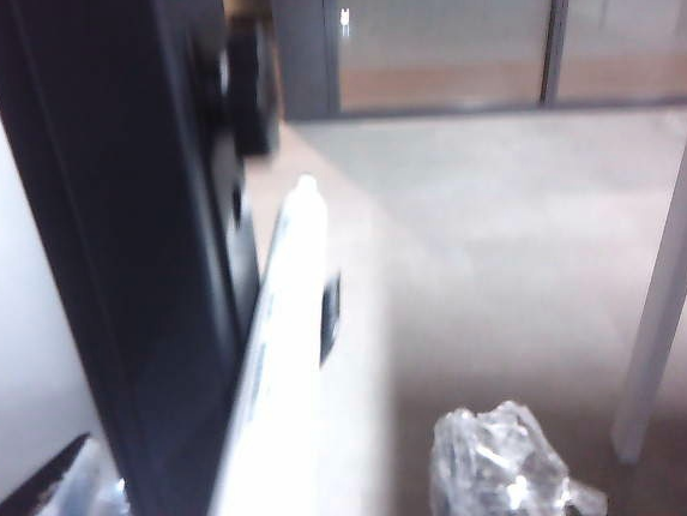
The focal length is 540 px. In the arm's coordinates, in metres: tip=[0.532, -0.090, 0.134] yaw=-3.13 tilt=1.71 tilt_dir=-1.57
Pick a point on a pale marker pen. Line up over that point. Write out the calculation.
Pale marker pen: at (281, 325)
Going straight down, the gripper lands at: (266, 438)
Offset right in the image ≈ 0.002 m
Offset up in the image ≈ 0.020 m
Image right, in the arm's axes = (cos(yaw), sin(yaw)) = (cos(-3.13), sin(-3.13)) = (-1.000, -0.012)
Image up, in the arm's axes = (-sin(yaw), cos(yaw)) = (0.012, -1.000)
Move = offset right × image right + offset up × image up = 0.002 × (-1.000, -0.012) + 0.020 × (0.012, -1.000) = (-0.002, -0.020) m
New position = tip + move = (0.532, -0.090) + (-0.002, -0.020) = (0.530, -0.110) m
Distance to move = √((-0.002)² + (-0.020)²) = 0.02010 m
Lined up before moving (within 0.02 m)? 0.02010 ≥ 0.02, so no
